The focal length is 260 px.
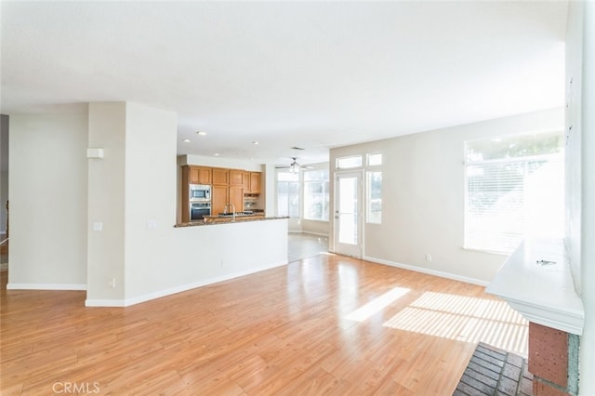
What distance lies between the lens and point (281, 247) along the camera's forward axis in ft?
18.1

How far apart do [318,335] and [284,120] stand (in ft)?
10.2

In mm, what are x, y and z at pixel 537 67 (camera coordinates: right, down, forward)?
(2309, -1255, 2488)

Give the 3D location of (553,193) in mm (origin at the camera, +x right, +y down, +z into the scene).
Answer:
(3585, -59, 3625)

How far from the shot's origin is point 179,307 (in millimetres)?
3426

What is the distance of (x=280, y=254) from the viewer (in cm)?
548

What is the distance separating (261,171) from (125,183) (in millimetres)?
6187

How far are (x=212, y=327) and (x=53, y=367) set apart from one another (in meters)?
1.33

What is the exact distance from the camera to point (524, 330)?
9.37ft

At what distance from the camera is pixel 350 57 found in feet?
7.51

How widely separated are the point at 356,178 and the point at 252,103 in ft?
11.4

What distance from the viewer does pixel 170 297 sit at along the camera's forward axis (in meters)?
3.74

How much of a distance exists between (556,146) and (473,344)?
121 inches

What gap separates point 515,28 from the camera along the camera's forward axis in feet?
6.26

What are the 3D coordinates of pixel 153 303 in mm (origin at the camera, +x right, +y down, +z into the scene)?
(-1966, 1444, 3545)

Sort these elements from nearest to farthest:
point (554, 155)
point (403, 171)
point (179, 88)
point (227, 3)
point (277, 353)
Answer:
point (227, 3) → point (277, 353) → point (179, 88) → point (554, 155) → point (403, 171)

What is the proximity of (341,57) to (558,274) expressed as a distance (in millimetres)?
2115

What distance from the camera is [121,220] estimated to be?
3463 millimetres

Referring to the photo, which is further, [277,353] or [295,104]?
[295,104]

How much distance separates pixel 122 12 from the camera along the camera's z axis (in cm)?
173

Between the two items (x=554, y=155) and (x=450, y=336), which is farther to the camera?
(x=554, y=155)

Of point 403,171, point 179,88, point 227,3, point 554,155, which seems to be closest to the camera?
point 227,3

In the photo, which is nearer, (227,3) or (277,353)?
(227,3)
